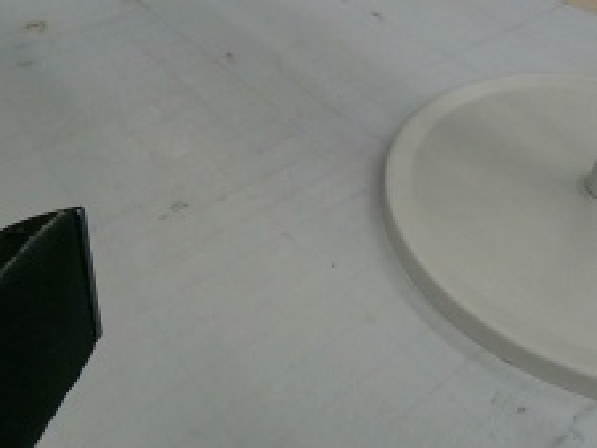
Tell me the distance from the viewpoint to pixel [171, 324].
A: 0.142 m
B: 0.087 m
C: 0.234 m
C: 0.234 m
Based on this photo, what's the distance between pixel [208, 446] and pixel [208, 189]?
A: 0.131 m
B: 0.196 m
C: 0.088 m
A: 0.131 m
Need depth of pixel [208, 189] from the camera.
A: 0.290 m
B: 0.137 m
A: 0.290 m
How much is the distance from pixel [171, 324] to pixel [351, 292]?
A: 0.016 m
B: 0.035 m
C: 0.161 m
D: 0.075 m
D: 0.075 m
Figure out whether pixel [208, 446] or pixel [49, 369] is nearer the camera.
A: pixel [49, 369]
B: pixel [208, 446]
A: pixel [49, 369]
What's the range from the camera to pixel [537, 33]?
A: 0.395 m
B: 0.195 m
A: 0.395 m
